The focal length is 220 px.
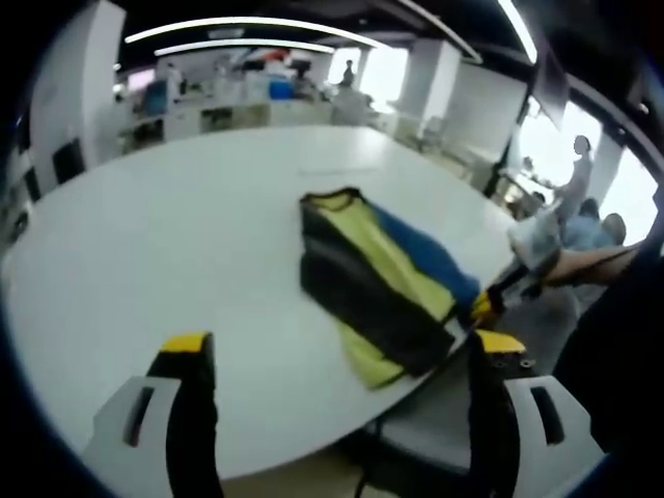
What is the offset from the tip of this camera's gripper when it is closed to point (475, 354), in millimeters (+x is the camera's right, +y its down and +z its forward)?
(67, 3, -43)

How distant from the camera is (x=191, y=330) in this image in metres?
0.234

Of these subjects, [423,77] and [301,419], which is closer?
[301,419]

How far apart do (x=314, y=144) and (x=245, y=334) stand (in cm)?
81.1

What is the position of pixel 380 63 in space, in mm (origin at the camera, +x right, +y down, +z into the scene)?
(1004, -4554, 4197)

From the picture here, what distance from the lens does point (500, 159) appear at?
0.881 m

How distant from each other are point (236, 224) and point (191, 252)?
11.1cm

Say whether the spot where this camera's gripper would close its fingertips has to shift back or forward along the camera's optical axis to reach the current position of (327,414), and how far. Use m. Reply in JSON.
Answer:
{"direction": "forward", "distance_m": 0.073}

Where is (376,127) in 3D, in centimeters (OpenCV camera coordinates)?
(46.0, -150.8, 258.2)

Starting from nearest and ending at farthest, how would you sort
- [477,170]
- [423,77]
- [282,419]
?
1. [282,419]
2. [477,170]
3. [423,77]

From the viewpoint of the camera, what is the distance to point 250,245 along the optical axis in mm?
377

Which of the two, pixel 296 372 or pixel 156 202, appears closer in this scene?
pixel 296 372

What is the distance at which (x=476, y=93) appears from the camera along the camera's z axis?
10.939ft

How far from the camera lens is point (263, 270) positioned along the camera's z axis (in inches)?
13.45

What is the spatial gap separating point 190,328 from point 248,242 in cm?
19.1

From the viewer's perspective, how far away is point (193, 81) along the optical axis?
3424mm

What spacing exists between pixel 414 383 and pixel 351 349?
0.333 ft

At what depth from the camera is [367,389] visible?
0.751 feet

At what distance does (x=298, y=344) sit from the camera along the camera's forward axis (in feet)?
0.857

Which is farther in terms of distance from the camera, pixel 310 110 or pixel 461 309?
pixel 310 110

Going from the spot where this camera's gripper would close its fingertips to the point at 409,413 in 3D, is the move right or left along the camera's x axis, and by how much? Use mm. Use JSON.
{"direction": "right", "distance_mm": 89}

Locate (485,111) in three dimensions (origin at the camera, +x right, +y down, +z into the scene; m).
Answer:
(3.115, -2.834, 3.384)

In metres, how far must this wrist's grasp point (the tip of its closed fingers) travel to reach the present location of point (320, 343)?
0.167

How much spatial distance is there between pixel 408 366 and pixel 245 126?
4.464 meters

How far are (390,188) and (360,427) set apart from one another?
2.048 ft

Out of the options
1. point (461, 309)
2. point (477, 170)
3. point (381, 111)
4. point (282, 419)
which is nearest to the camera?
point (282, 419)

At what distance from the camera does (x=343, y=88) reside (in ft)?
7.216
